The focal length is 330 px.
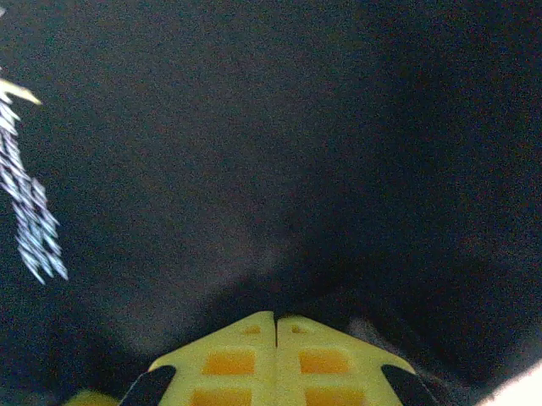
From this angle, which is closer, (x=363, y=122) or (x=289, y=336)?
(x=289, y=336)

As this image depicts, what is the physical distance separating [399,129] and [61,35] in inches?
5.13

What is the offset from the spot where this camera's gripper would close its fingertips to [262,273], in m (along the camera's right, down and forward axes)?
(-0.005, -0.009, 0.034)

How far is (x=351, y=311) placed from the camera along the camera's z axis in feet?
0.371

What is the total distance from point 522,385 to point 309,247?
0.077 m

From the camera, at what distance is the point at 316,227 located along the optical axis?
115 millimetres

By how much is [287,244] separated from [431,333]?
5.6 cm

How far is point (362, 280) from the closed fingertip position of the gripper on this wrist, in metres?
0.037

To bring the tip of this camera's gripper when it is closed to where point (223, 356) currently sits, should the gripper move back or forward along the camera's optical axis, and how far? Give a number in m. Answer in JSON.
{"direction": "back", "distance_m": 0.021}

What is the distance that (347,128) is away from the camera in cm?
10.4

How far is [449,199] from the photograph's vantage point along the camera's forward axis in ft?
0.327

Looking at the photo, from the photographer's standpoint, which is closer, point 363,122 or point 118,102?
point 363,122

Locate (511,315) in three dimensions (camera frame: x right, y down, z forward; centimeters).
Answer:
(7.2, 3.3, 9.9)

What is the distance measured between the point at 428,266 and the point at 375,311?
2.3 cm

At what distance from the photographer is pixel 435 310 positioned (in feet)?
0.350

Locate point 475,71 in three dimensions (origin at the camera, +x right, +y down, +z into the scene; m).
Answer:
(0.055, -0.037, 0.089)

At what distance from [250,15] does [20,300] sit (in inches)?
7.39

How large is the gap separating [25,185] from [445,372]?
18.9 cm

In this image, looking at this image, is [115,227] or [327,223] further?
[115,227]

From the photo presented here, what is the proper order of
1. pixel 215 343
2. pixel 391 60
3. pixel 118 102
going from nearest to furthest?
pixel 215 343, pixel 391 60, pixel 118 102

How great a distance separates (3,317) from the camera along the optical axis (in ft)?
0.615

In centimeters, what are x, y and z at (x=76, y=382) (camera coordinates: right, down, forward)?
(-10.8, 9.7, 18.1)

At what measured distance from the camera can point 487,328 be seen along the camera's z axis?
0.102 m

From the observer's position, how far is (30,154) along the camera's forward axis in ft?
0.486

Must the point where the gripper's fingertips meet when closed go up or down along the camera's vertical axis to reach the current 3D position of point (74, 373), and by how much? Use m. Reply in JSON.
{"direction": "down", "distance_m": 0.057}

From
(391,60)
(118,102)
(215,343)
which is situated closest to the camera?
(215,343)

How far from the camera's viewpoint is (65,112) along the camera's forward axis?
0.446 ft
